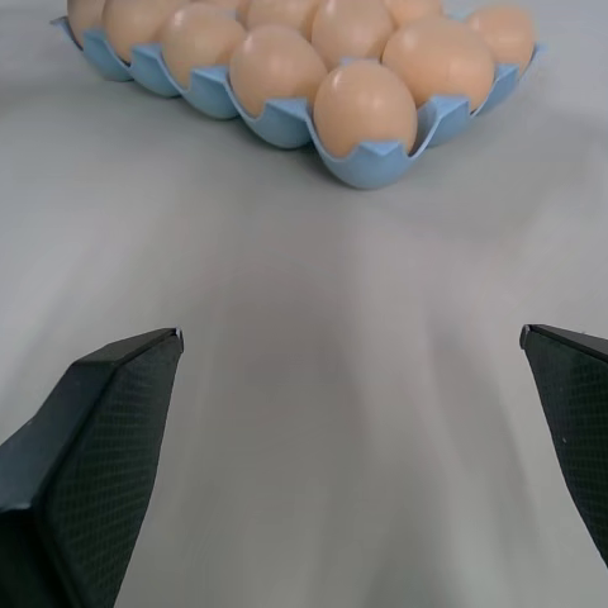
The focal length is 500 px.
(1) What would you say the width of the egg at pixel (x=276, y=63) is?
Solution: 39 mm
